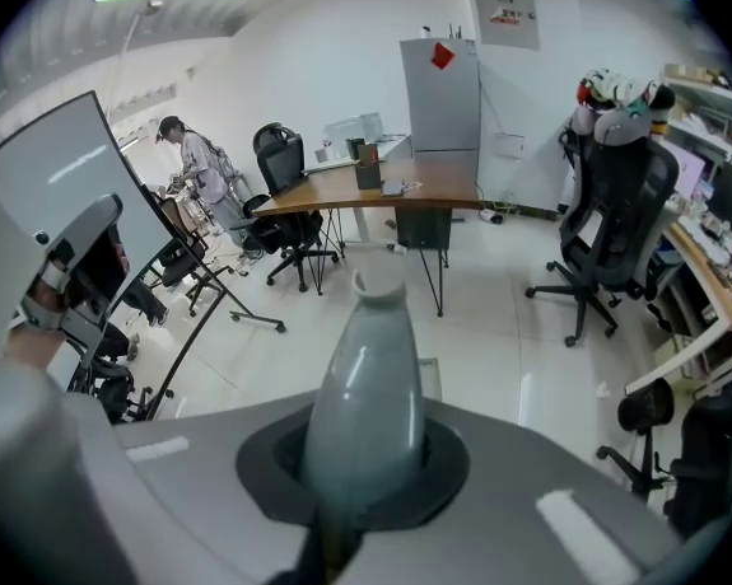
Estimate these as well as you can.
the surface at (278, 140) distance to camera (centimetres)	85.8
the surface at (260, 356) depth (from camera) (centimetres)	116.7
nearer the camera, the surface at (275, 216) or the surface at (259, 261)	surface at (275, 216)
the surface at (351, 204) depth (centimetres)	68.3
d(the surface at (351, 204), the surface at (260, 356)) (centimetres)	112.7
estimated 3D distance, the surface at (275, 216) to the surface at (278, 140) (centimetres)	46.9
